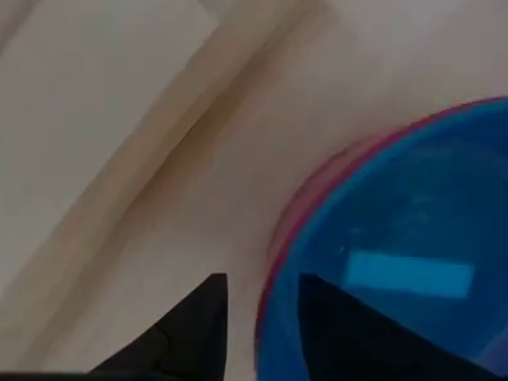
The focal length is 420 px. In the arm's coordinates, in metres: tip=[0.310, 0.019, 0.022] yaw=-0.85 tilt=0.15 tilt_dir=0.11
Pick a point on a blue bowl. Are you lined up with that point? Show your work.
Blue bowl: pixel (470, 232)
Where the gripper would land: (249, 255)
Error right in the image ~ 0.077 m
Error up in the image ~ 0.008 m
Image right, in the arm's axes = (cos(yaw), sin(yaw)) = (cos(-0.85), sin(-0.85)) = (0.660, -0.751)
Image up, in the arm's axes = (-sin(yaw), cos(yaw)) = (0.751, 0.660)
Move = error right * image right + error up * image up = 0.077 * (0.660, -0.751) + 0.008 * (0.751, 0.660) = (0.057, -0.053) m
Goal = tip + move = (0.310, 0.019) + (0.057, -0.053) = (0.367, -0.034) m
Length of the move = sqrt(0.057**2 + (-0.053)**2) = 0.078 m
Lined up (within 0.02 m)? 0.078 >= 0.02, so no
